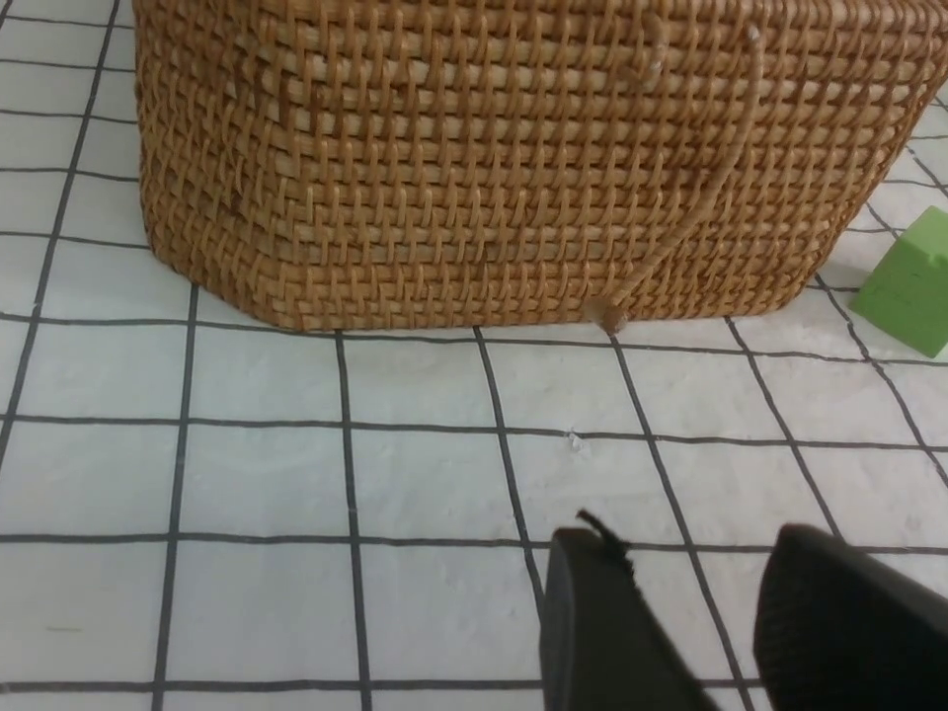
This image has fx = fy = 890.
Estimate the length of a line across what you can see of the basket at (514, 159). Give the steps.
Physical span ≈ 23.5 cm
Opposite edges: (139, 167), (890, 167)
Span in the image = 890 − 139 = 751 px
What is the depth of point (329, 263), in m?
0.267
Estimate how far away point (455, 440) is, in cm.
26.3
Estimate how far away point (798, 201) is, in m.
0.284
